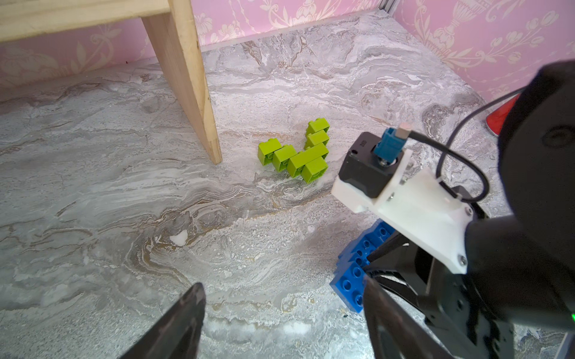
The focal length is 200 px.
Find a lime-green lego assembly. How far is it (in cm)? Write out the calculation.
Pixel: (318, 137)
Endpoints: (306, 141), (328, 136)
Size in the image = √((328 - 306)² + (141 - 136)²) = 23 px
Actual size ≈ 3.8 cm
Distance from the camera = focal length · actual size / size in the image = 200 · 3.8 / 23 = 33.0 cm
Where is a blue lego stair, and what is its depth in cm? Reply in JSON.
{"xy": [346, 283], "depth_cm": 19.9}
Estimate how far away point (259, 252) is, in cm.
27.0
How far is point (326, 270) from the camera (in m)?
0.27
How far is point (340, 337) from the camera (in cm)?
24.5
